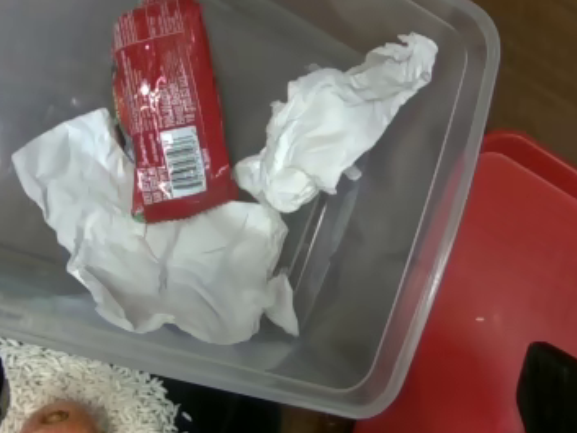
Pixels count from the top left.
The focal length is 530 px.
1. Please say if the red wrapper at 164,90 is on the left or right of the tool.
Aligning the TCP with the red wrapper at 164,90 requires a shift to the left.
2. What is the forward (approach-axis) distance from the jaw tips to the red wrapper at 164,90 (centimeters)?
To be level with the red wrapper at 164,90, the gripper must still advance 17.2 centimeters.
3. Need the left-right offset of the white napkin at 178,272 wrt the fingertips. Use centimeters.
Lining my fingers up with the white napkin at 178,272 takes a sideways move of 4.2 centimeters to the left.
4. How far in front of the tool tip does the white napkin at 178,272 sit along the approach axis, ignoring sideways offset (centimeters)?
Along the tool axis, the white napkin at 178,272 sits beyond the tool tip by 14.4 centimeters.
